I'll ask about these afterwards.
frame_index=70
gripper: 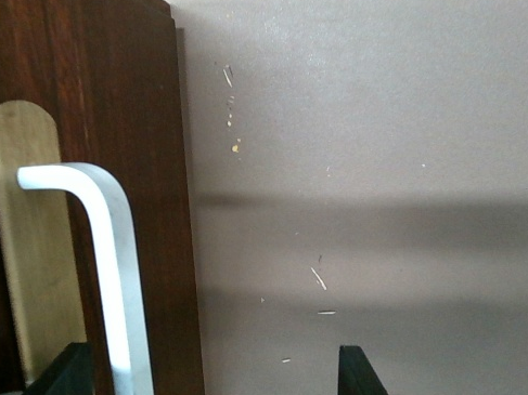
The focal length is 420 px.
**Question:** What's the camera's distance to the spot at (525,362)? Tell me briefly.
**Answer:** Around 255 mm.

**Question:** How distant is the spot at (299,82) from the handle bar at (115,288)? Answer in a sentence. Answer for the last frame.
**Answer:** My estimate is 176 mm.

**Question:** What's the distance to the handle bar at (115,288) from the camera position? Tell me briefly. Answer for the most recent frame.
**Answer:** Roughly 125 mm.

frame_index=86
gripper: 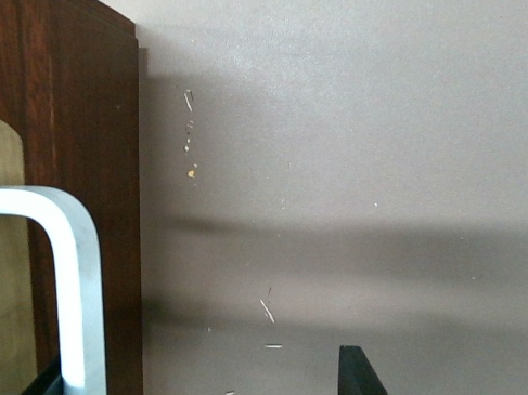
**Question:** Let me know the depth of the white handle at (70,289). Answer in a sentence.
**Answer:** It's 117 mm away.

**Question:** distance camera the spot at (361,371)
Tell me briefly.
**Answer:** Roughly 128 mm.

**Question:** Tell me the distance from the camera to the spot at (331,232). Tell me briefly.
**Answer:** Looks like 257 mm.

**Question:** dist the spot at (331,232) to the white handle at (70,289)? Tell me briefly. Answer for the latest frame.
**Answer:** Around 169 mm.

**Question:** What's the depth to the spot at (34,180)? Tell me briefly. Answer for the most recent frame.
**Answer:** Roughly 158 mm.

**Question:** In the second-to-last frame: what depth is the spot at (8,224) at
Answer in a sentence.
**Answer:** That's 123 mm.

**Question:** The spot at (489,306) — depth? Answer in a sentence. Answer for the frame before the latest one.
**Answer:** It's 254 mm away.

